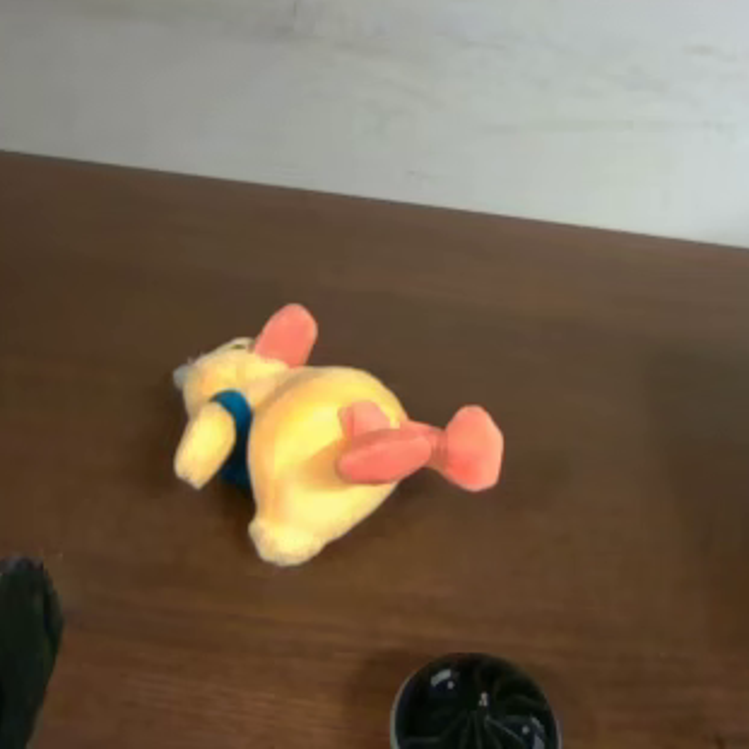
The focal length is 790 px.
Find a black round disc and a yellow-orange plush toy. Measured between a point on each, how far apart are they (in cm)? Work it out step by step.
Black round disc: at (468, 704), depth ≈ 24.2 cm
Yellow-orange plush toy: at (302, 432), depth ≈ 29.8 cm
Gap across the image ≈ 9.7 cm
Depth gap = 29.8 - 24.2 = 5.6 cm
Distance = √(gap across the image² + depth gap²) = √(9.7² + 5.6²) = 11.2 cm
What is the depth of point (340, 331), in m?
0.46
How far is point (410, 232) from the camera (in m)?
0.58
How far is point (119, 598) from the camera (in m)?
0.29
